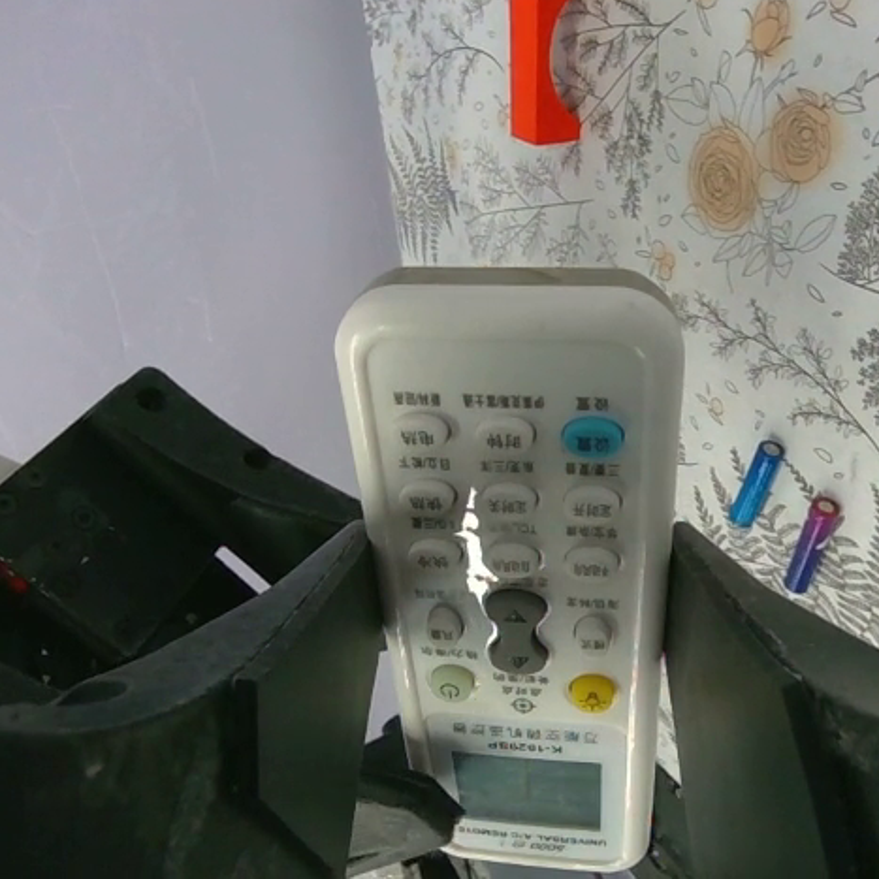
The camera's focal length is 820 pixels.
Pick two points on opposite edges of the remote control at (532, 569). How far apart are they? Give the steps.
Physical size ≈ 4.6 cm
Opposite edges: (378, 567), (664, 571)
Size in the image = sqrt((664 - 378)^2 + (571 - 567)^2) = 286 px
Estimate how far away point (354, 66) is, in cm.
68.4
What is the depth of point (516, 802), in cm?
15.9
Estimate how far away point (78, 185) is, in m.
0.614
